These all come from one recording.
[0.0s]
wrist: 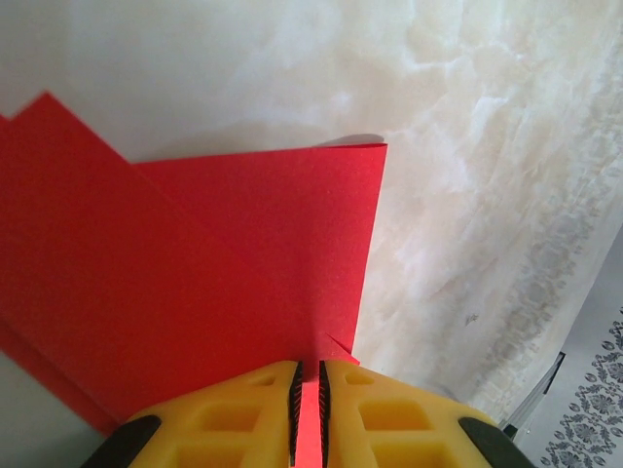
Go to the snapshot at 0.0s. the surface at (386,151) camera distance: 3 in
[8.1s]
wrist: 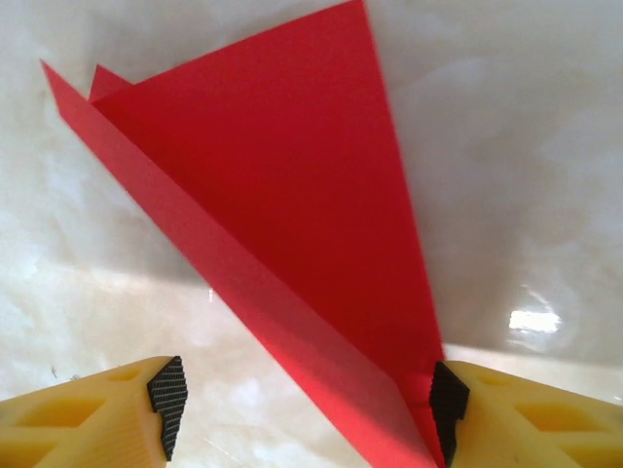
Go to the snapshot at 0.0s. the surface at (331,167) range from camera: 3 in
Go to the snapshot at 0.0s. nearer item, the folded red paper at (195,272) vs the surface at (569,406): the folded red paper at (195,272)
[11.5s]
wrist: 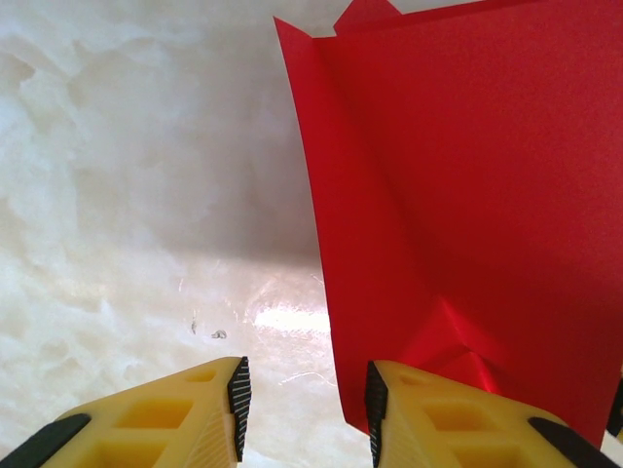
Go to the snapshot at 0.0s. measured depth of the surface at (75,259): 2 in
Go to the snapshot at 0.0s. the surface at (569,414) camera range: 23 in
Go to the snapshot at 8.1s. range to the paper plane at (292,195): 4 in
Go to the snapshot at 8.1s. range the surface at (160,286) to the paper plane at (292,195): 2 in
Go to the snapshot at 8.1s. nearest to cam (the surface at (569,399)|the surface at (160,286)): the surface at (569,399)
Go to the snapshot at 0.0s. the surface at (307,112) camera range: 3 in
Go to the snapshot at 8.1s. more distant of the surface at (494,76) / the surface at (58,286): the surface at (58,286)
